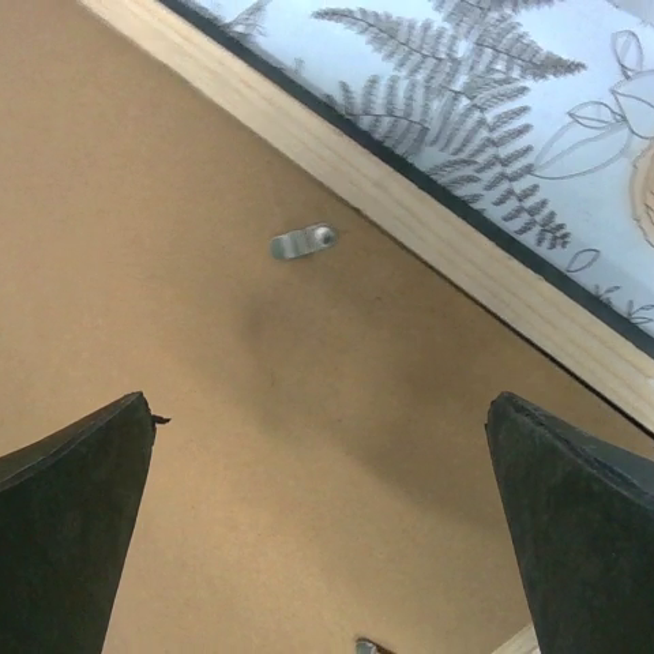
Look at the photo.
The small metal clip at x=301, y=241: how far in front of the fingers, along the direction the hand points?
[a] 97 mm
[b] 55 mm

[b]

